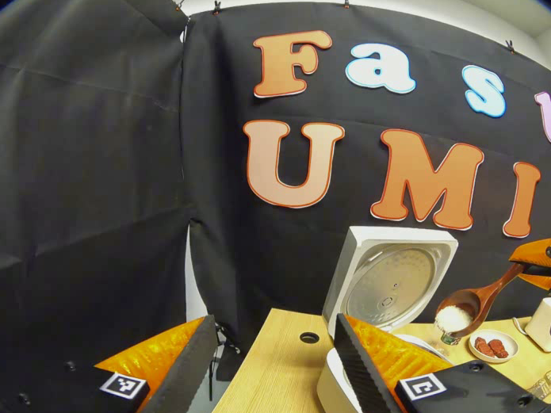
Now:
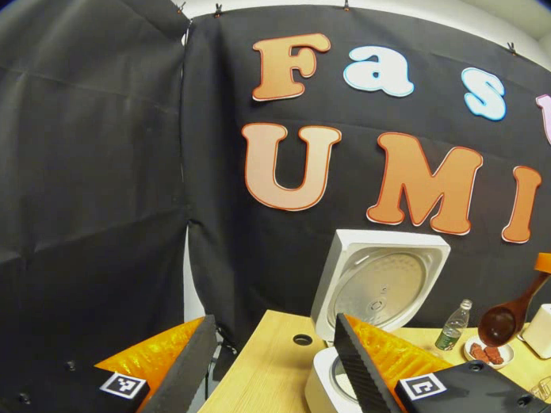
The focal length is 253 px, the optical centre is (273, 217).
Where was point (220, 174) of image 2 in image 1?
[221, 172]
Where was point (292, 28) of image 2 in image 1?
[292, 25]
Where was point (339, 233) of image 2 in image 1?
[353, 230]
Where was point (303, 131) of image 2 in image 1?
[306, 128]
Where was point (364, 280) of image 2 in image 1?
[376, 276]
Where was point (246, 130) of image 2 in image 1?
[247, 127]
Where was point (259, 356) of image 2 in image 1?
[267, 355]
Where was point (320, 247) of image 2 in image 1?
[327, 244]
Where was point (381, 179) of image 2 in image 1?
[385, 176]
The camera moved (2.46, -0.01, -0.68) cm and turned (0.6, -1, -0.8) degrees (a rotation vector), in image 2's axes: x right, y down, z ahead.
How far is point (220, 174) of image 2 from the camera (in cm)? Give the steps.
In image 1: (221, 172)
Lens distortion: too large to triangulate
Depth ≈ 90.7 cm
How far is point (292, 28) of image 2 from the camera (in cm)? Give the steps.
In image 1: (292, 25)
Lens distortion: too large to triangulate
Depth ≈ 70.1 cm
